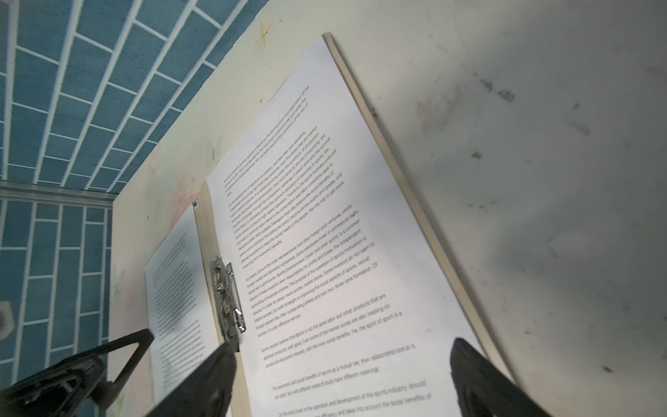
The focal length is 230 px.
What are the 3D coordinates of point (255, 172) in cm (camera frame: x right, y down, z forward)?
(-9.0, -4.6, 25.4)

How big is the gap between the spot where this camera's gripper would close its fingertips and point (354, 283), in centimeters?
7.9

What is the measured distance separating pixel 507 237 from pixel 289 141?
0.618 feet

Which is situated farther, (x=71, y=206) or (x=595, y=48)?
(x=71, y=206)

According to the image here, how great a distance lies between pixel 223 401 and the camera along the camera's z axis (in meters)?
0.083

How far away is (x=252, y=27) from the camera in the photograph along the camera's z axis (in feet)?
0.944

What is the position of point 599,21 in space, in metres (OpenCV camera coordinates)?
(0.121, -0.085, 0.109)

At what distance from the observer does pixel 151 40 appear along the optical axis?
31.5 centimetres

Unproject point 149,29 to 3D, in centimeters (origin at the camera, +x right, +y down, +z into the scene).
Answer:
(-24.4, -22.8, 30.3)

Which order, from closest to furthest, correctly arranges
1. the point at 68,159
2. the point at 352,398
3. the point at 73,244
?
the point at 352,398, the point at 68,159, the point at 73,244

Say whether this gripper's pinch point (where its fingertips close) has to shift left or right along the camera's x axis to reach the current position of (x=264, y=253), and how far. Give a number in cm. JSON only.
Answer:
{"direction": "left", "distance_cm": 7.2}

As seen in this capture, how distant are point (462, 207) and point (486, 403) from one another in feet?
0.301

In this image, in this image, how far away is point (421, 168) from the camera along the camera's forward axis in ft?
0.497

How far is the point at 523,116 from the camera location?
0.122m

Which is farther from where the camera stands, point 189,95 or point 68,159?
point 68,159

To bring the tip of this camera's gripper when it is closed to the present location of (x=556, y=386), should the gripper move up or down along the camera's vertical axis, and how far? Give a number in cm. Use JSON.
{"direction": "down", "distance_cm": 2.2}

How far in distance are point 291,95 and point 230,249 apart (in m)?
0.171

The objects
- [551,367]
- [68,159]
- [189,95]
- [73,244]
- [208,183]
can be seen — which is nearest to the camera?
[551,367]

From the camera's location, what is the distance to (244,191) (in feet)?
0.855

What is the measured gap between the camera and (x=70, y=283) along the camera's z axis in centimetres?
56.1

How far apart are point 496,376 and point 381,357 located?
94 millimetres

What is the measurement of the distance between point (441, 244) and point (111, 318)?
0.746 meters

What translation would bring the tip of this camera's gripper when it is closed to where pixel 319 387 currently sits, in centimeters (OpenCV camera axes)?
(-1.4, 7.3, 8.7)

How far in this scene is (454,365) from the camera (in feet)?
0.292

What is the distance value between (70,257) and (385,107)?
81.8cm

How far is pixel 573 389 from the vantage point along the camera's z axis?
103 mm

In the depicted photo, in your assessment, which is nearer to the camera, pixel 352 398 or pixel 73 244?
pixel 352 398
